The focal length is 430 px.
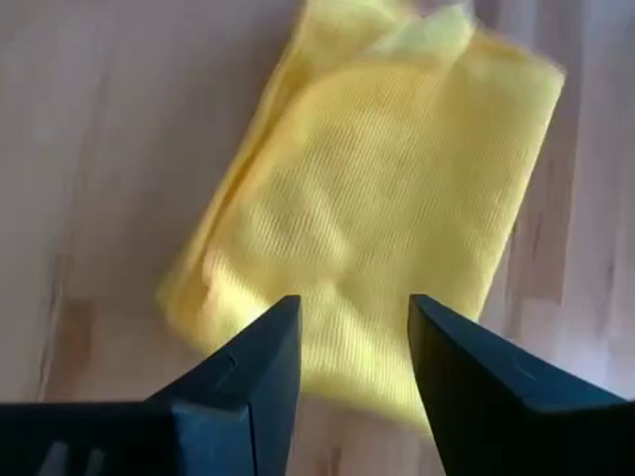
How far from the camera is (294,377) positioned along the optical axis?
0.088 m

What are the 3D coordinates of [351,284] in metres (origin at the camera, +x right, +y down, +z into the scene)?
(0.015, 0.021, 0.197)

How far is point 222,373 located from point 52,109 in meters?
0.157

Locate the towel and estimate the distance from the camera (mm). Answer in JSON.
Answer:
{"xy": [379, 198], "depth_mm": 204}

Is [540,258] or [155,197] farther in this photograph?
[540,258]

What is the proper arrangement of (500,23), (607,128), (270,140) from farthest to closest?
(607,128) → (500,23) → (270,140)

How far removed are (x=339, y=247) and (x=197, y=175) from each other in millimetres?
71

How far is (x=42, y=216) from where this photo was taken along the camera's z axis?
16.8cm

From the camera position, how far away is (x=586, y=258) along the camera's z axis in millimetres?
266

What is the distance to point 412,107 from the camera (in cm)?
21.5

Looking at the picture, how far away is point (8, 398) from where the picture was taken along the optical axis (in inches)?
6.35

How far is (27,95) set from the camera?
0.168 metres

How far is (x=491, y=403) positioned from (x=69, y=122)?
0.594ft

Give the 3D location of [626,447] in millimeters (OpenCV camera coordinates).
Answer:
(30, 20, 41)

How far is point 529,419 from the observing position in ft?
0.183

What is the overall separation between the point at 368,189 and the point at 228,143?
6.8 cm

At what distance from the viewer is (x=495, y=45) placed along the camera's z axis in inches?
9.57

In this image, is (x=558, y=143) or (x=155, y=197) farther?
(x=558, y=143)
